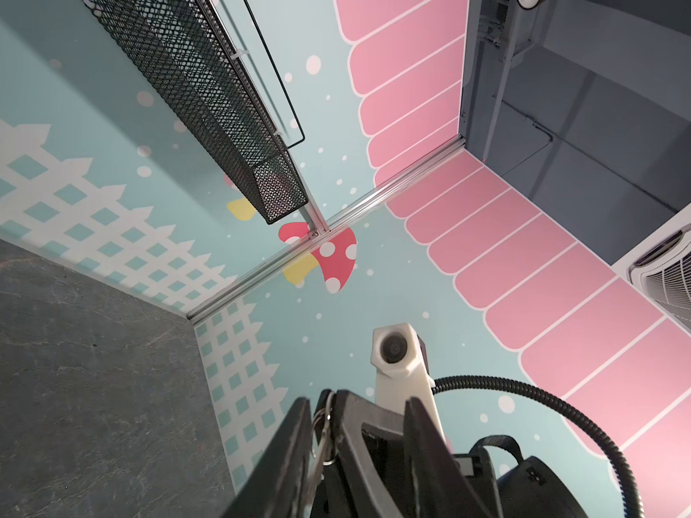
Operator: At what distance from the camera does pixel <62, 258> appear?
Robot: Looks like 55.1 centimetres.
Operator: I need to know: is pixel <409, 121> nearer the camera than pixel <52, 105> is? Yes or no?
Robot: No.
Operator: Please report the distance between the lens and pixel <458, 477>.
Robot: Somewhere near 6.4 centimetres.
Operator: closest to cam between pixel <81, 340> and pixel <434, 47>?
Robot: Pixel <81, 340> is closest.
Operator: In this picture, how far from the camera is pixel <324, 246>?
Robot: Estimated at 85.9 centimetres.
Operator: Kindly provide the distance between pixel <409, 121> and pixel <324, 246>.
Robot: Best guess: 40.1 centimetres.
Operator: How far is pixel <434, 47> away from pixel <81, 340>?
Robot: I get 85.9 centimetres.
